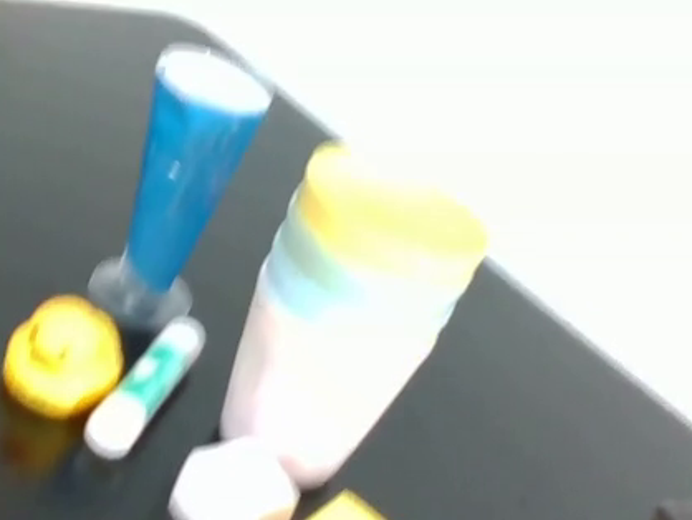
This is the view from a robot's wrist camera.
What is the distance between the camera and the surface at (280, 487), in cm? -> 37.5 cm, roughly.
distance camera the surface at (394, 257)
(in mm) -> Its depth is about 343 mm.
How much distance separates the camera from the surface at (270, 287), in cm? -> 37.6 cm from the camera.
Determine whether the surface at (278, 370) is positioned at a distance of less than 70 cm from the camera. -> yes
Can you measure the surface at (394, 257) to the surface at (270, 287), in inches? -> Close to 2.2 in.
